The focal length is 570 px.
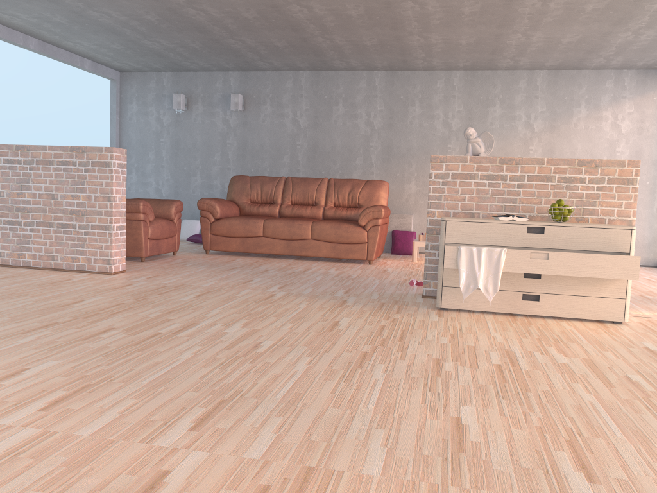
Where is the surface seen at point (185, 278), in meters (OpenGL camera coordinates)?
(-1.19, -0.26, -4.74)

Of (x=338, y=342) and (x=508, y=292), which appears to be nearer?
(x=338, y=342)

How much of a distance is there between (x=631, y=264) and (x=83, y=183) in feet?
13.5

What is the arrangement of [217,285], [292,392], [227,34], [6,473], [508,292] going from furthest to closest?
1. [227,34]
2. [217,285]
3. [508,292]
4. [292,392]
5. [6,473]

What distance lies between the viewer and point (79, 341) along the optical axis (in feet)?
8.73

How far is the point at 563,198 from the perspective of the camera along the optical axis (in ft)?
13.1

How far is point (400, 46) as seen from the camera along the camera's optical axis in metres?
6.51

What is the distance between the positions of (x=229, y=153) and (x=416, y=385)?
6615mm

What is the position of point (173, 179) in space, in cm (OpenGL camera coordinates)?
(-232, 100, -851)

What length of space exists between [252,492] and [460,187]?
3151 millimetres

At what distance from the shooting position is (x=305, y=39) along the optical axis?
638 centimetres

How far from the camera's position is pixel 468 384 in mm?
2260

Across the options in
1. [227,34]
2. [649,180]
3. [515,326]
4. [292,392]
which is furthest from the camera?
[649,180]

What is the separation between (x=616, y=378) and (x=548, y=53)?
16.9 feet

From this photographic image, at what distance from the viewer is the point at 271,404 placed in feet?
6.42

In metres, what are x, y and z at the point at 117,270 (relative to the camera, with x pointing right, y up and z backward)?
(-1.79, -0.20, -4.82)

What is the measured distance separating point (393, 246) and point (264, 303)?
403 centimetres

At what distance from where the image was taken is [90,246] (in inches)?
188

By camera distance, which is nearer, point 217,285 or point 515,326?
point 515,326

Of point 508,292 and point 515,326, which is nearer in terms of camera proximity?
point 515,326

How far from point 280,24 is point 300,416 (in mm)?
4908

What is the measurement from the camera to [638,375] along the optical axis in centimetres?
247

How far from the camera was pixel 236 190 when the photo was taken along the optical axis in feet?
23.7
